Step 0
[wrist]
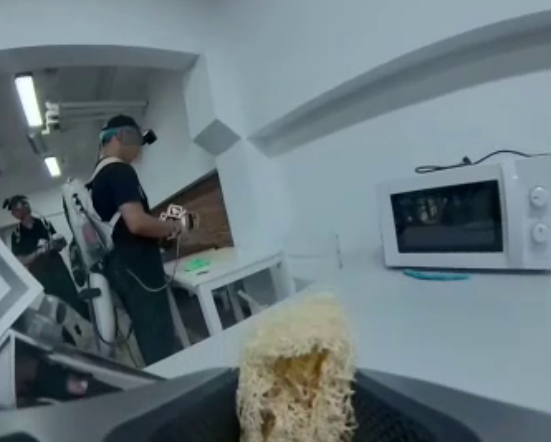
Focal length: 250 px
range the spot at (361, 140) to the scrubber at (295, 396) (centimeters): 120.1
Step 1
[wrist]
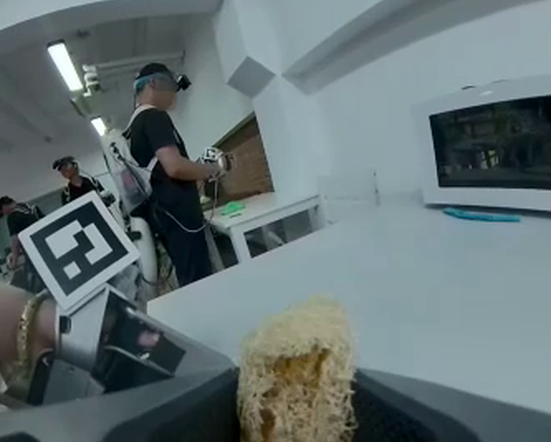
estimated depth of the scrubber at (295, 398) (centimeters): 8.4
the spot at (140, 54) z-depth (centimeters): 291.9
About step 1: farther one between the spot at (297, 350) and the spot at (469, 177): spot at (469, 177)
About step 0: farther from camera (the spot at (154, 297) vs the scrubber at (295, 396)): spot at (154, 297)
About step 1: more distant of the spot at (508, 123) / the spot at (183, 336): spot at (508, 123)
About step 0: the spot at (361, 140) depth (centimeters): 111.9
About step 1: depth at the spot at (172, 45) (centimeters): 290.3
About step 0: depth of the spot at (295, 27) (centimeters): 110.8
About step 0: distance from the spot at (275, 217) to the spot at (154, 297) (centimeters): 85.8
